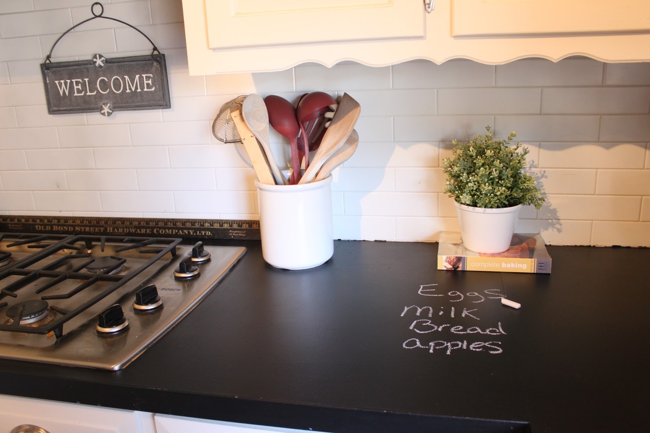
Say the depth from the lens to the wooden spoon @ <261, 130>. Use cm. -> about 144.0 cm
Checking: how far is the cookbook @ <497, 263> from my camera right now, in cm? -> about 146.0 cm
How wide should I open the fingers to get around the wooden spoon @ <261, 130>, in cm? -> about 5.8 cm
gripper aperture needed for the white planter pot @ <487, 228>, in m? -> about 0.108 m
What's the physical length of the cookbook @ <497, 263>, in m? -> about 0.228 m
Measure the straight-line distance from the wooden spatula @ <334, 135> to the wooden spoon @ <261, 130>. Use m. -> about 0.149 m
